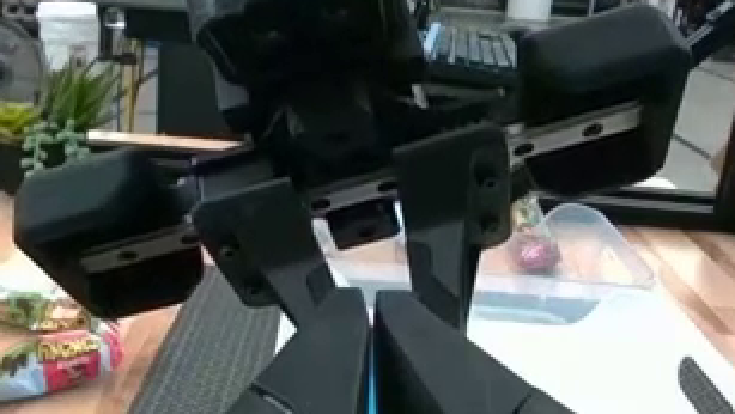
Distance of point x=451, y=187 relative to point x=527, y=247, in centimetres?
approximately 44.2 cm
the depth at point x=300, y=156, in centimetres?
approximately 21.2 cm
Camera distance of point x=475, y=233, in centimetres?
approximately 20.6 cm
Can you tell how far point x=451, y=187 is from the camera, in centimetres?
approximately 19.8 cm
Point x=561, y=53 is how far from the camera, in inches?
approximately 8.4 in
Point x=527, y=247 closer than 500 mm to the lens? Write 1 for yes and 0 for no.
0
